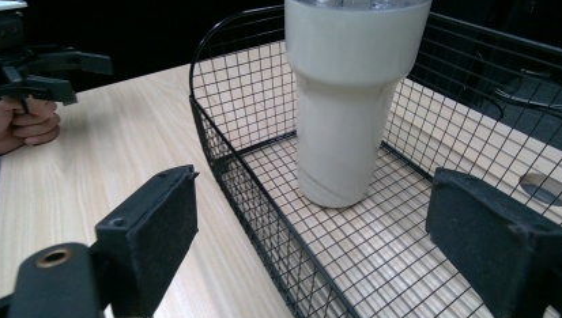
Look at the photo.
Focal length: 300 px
When the tumbler located at 349,98 and the point at 373,252 are compared by distance to the camera, the closer is the tumbler located at 349,98.
The point at 45,246 and the tumbler located at 349,98 sit about 31.4 centimeters from each other.
The camera sees the point at 142,181 at a depth of 34.9 centimeters.
The depth of the point at 370,90 is 20.4 centimeters.
Of the two, the point at 385,31 and the point at 369,94, the one nearest the camera is the point at 385,31.
The camera is separated from the point at 45,246 by 28.6 centimeters.
The distance from the camera to the point at 87,219 comes out to 30.9 centimeters.
In the real scene, the point at 87,219 and the point at 373,252 are separated by 29.0 centimeters, point to point.
